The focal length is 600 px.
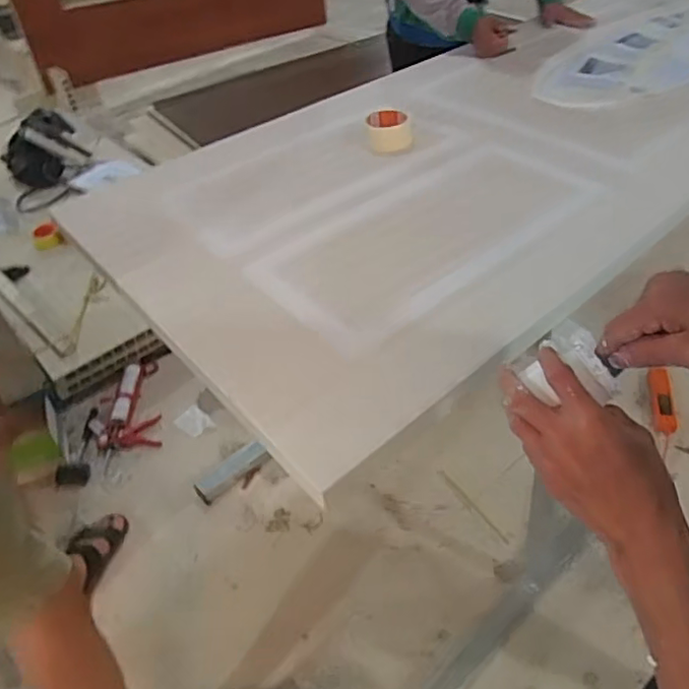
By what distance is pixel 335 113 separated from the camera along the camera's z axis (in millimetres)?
1292

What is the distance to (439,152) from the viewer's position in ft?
3.640

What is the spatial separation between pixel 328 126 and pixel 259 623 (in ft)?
3.700

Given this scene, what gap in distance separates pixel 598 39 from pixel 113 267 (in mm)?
1304

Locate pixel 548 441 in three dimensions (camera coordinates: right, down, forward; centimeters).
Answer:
(14.5, 6.8, 41.8)

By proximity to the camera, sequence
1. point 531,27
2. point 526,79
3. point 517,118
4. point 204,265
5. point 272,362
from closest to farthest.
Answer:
point 272,362
point 204,265
point 517,118
point 526,79
point 531,27

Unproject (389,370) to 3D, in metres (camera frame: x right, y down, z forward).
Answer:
(0.057, 0.029, 0.721)

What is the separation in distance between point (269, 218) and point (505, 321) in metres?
0.459

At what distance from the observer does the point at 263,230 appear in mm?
998

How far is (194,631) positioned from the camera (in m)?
1.434

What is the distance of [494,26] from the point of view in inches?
54.24

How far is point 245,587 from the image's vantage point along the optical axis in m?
1.488

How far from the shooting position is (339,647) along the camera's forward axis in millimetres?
1349

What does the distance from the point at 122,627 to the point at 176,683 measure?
17.0 cm

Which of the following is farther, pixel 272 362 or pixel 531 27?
pixel 531 27

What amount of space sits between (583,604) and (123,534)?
112.7cm

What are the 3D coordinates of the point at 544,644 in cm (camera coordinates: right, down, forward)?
(43.1, 63.7, 128.5)

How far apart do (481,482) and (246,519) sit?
0.606m

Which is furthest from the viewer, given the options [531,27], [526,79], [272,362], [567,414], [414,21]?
[414,21]

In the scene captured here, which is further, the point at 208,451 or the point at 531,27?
the point at 208,451

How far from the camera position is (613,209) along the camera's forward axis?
912 millimetres

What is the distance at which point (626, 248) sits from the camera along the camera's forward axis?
0.848m

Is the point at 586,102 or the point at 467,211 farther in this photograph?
the point at 586,102
